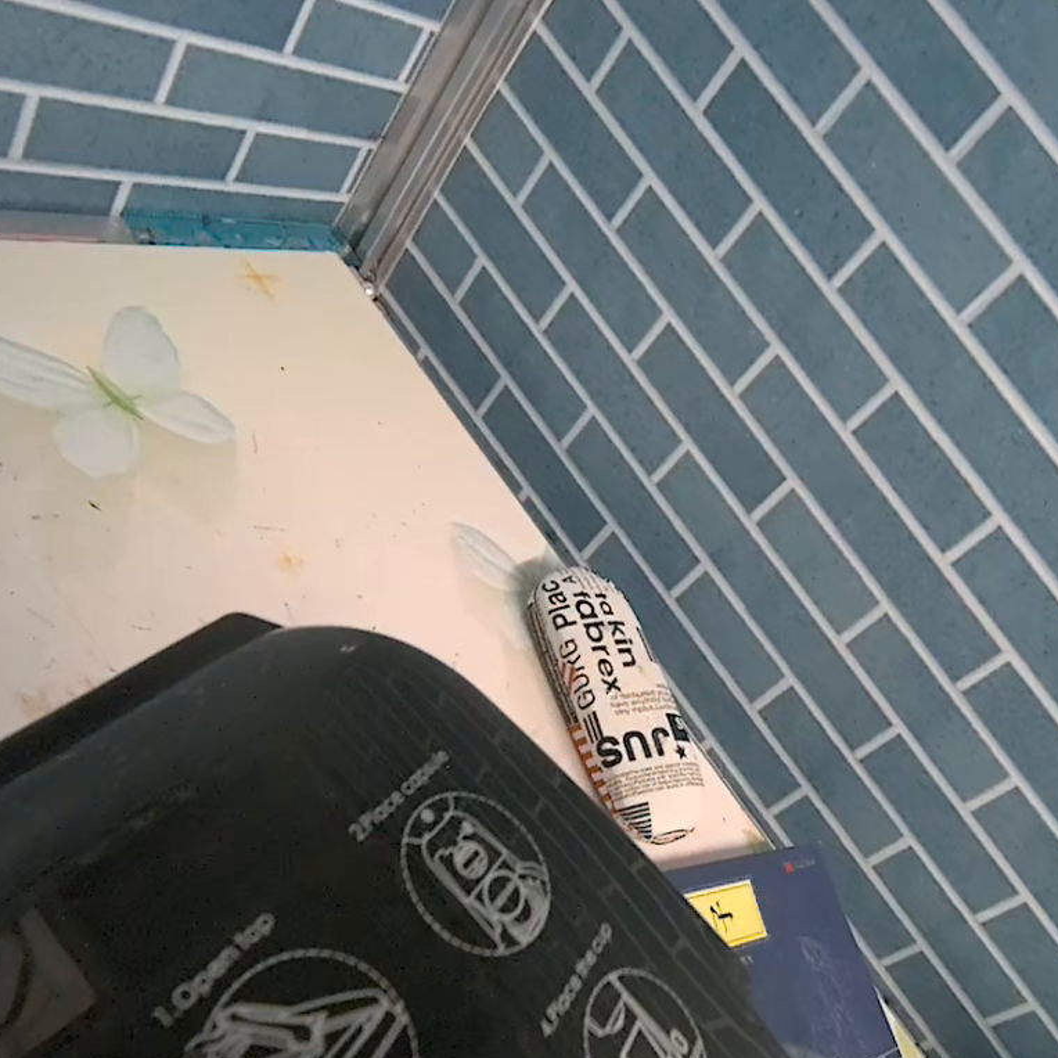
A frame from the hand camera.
At full length, the printed roll seen at (x=636, y=745) measures close to 6 inches.
As the crow flies, the blue book seen at (x=765, y=896) to the printed roll seen at (x=636, y=745) is 5 inches.
